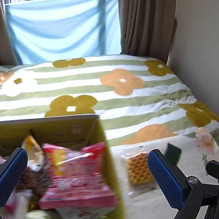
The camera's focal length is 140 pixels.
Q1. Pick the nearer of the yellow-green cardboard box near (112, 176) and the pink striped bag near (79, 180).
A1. That's the pink striped bag.

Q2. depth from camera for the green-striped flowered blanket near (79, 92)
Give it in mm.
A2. It's about 850 mm away.

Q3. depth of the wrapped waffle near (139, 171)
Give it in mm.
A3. Looks like 333 mm.

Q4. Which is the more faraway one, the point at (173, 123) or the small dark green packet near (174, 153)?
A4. The point at (173, 123) is farther.

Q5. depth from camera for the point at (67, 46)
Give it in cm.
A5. 122.5 cm from the camera.

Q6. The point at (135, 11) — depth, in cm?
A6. Roughly 106.7 cm from the viewpoint.

